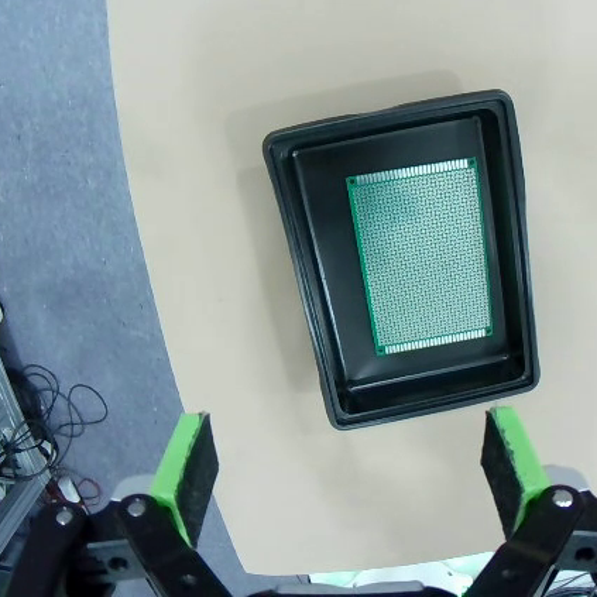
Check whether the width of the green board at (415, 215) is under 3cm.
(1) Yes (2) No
(2)
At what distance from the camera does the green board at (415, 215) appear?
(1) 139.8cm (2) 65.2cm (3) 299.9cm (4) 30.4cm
(4)
